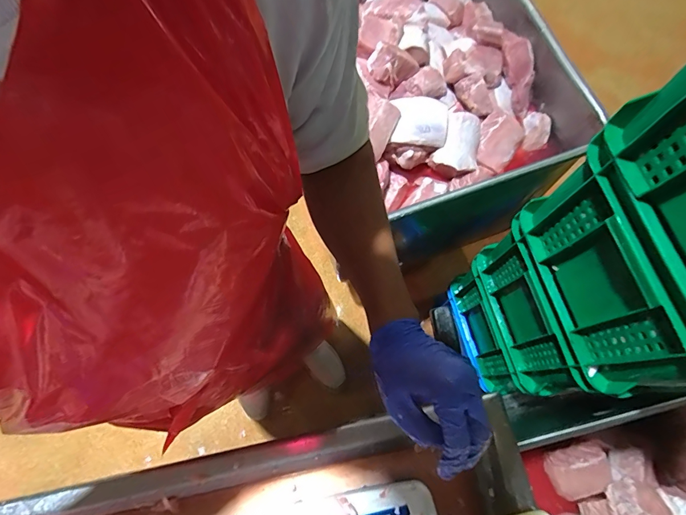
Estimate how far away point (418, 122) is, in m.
0.90
